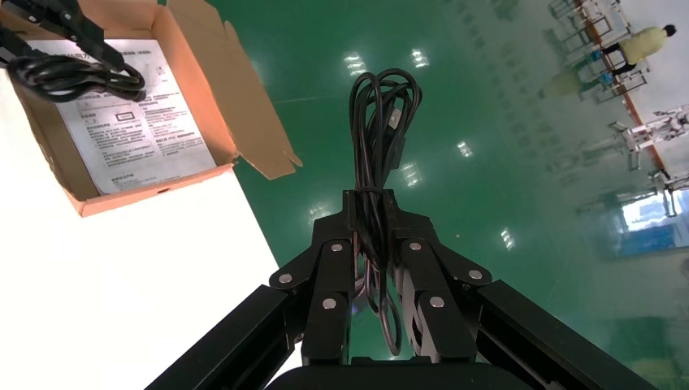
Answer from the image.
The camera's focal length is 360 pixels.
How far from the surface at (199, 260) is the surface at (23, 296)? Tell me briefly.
That's roughly 0.176m.

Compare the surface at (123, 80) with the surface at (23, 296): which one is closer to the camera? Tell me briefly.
That would be the surface at (23, 296).

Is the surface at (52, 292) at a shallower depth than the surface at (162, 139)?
yes

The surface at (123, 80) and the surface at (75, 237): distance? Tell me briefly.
0.196m or so.

